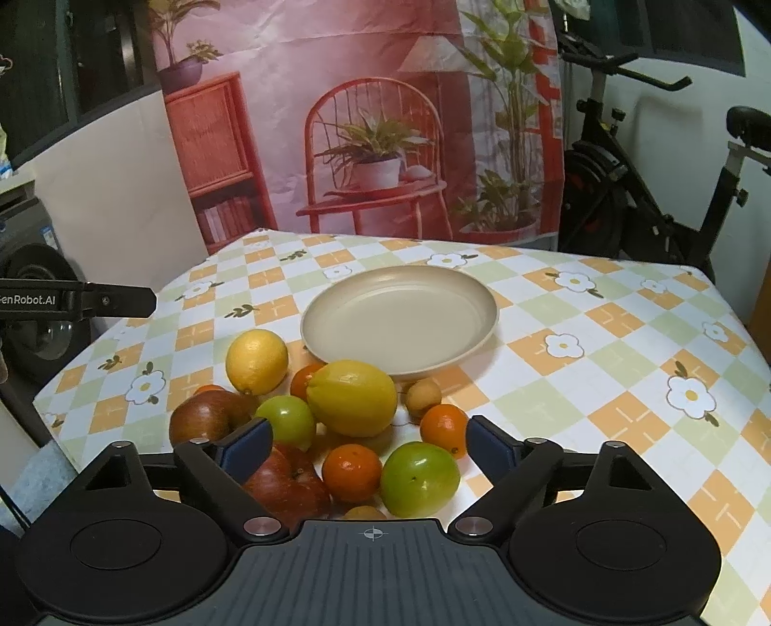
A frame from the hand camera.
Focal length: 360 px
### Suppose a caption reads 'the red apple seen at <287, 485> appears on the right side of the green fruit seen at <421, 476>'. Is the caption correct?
no

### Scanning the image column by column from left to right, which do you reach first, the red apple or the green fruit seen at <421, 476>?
the red apple

